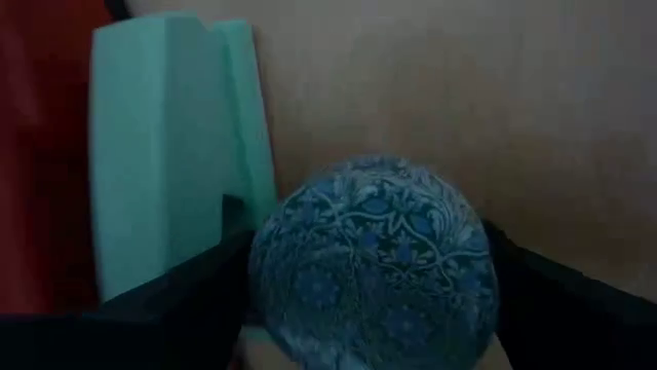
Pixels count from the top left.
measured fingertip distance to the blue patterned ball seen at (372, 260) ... 3.7 centimetres
